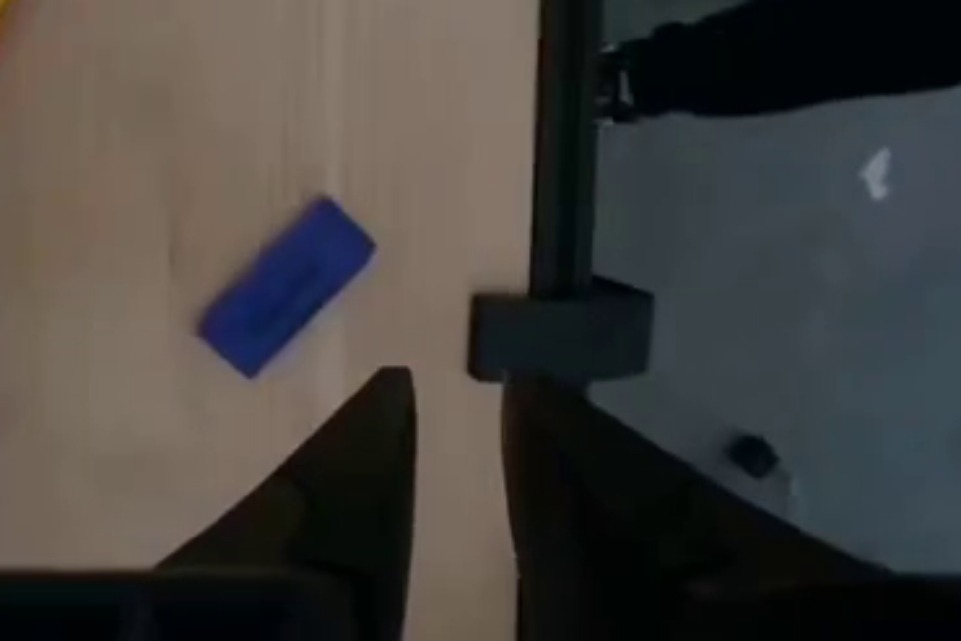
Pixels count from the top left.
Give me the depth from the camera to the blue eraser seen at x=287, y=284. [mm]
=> Around 225 mm.
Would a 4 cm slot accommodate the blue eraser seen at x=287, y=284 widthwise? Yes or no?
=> Yes.
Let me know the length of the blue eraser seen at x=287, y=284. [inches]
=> Around 2.0 in.
